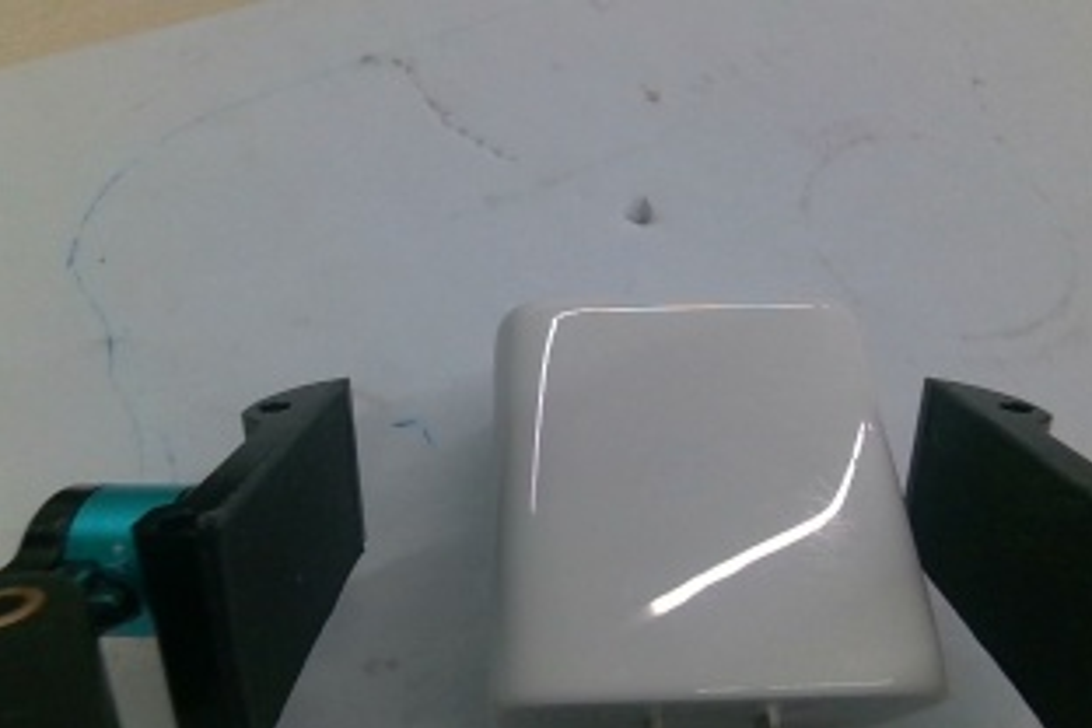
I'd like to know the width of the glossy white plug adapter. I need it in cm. 3.9
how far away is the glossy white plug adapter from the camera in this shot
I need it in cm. 7.0
